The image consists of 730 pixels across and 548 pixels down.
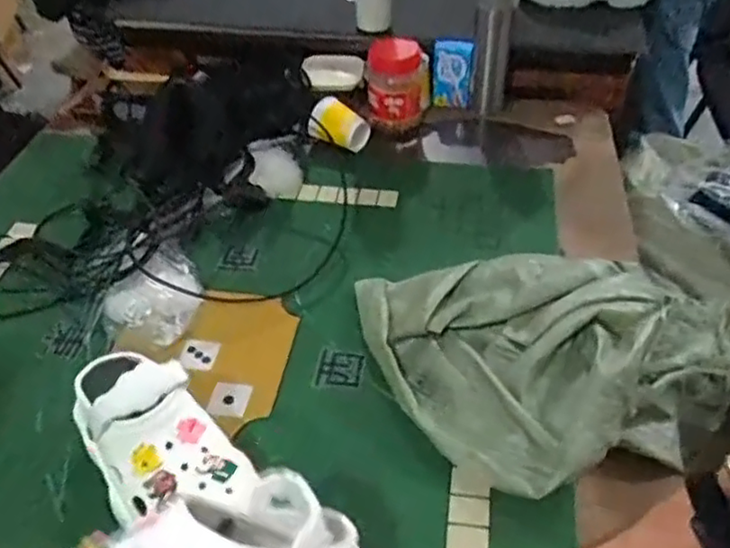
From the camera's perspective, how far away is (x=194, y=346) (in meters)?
0.819

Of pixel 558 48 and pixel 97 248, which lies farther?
pixel 558 48

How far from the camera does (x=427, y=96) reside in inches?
48.87

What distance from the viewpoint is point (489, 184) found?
110.5cm

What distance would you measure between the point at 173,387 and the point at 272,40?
84.7cm

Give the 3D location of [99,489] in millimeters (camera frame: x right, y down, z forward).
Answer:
(-265, 216, 663)

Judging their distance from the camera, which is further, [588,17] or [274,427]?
[588,17]

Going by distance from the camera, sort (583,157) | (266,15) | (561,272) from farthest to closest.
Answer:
(266,15), (583,157), (561,272)

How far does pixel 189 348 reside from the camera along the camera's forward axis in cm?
82.0

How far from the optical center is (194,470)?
60.6 cm

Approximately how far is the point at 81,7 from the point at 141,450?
1.604 metres

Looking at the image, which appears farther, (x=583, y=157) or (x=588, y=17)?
(x=588, y=17)

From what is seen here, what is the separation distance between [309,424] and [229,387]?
111 mm

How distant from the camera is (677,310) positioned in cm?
77.3

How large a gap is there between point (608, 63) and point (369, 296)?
0.783m

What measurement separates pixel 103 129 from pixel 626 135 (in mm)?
1239

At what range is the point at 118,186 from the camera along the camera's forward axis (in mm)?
1041

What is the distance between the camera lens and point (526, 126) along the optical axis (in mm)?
1263

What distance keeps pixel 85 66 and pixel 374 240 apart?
3.675 feet

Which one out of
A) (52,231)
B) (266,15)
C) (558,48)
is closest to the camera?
(52,231)

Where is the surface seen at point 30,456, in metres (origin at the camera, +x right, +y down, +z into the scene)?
(-0.366, 0.199, 0.726)

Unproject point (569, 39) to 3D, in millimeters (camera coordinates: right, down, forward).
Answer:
(406, -465, 1311)

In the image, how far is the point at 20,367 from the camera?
0.826 m
